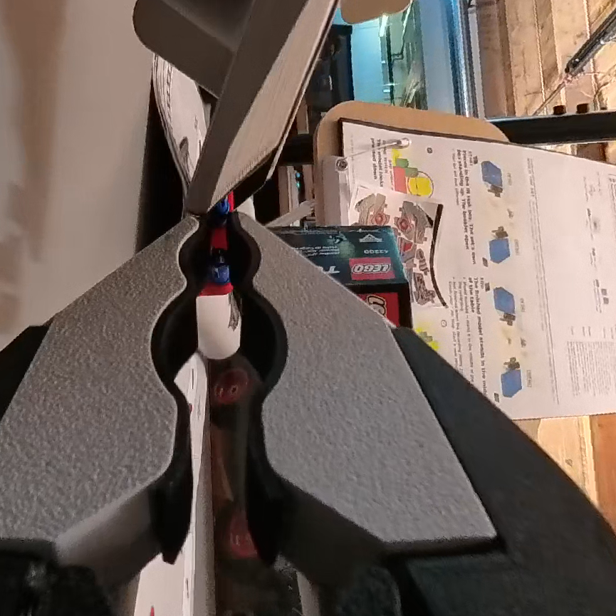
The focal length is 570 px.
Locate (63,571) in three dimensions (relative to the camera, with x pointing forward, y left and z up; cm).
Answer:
(5.9, 2.6, -2.7)

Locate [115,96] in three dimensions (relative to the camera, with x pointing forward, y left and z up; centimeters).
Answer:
(22.4, 8.1, 8.8)

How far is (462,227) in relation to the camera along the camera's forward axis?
1.966 feet

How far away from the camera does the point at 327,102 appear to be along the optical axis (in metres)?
2.25

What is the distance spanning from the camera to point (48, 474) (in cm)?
6.8

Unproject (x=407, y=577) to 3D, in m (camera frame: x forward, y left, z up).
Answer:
(0.065, -0.010, -0.028)

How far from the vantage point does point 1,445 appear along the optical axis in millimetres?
70

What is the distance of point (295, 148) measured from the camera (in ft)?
4.88

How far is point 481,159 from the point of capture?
62.2cm

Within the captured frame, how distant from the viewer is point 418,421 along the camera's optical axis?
8.3 cm

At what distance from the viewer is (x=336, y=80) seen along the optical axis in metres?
2.34

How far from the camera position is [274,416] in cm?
8.0
